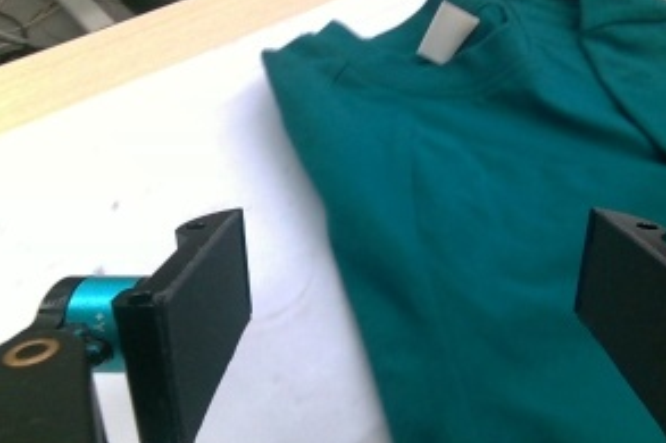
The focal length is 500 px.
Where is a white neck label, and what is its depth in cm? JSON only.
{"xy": [446, 35], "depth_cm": 23.9}
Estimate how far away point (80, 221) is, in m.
0.195
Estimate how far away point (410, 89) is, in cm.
23.7
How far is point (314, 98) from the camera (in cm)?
21.6
